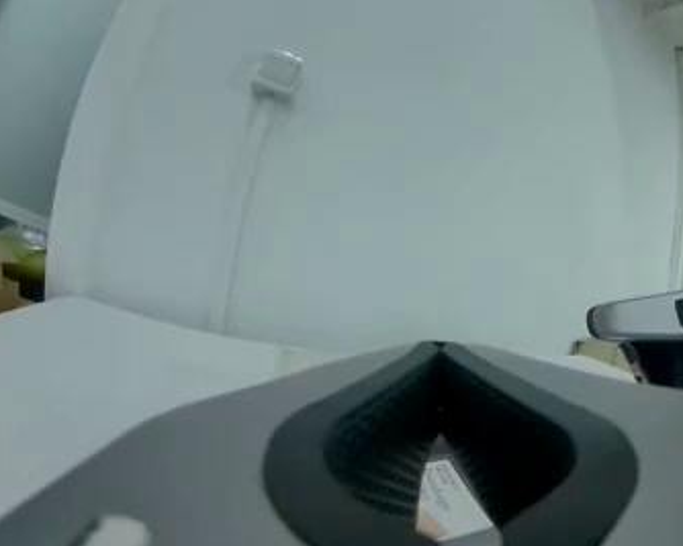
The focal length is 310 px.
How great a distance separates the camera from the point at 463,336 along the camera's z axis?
790 mm

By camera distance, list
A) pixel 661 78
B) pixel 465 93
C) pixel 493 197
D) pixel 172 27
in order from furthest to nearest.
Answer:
pixel 661 78
pixel 493 197
pixel 465 93
pixel 172 27

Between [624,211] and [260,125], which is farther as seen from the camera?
[624,211]

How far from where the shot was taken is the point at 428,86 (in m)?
0.627

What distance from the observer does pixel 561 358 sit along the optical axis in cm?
72.2

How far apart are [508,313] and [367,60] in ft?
2.546

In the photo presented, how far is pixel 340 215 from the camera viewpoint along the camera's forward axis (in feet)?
2.181

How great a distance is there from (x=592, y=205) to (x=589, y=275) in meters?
0.255

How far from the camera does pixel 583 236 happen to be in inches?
32.53

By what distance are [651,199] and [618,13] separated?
91.3 centimetres

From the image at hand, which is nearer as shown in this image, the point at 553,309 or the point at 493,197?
the point at 493,197

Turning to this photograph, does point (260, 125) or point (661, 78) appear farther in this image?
point (661, 78)

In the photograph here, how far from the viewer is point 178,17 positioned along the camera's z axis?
50.4cm

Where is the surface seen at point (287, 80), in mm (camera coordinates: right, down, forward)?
(-129, -376, 560)

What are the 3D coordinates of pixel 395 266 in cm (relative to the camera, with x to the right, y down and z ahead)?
(12.2, -1.2, 71.2)

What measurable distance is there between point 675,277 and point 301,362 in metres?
1.820

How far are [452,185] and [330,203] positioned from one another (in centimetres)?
30.3

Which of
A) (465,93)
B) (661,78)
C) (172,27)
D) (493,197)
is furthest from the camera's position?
(661,78)

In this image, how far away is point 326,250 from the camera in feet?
2.215

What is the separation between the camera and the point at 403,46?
0.594 meters

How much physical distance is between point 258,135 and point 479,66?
23.32 inches

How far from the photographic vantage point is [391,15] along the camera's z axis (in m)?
0.569

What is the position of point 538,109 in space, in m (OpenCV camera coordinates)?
(0.570, -0.472, 0.693)
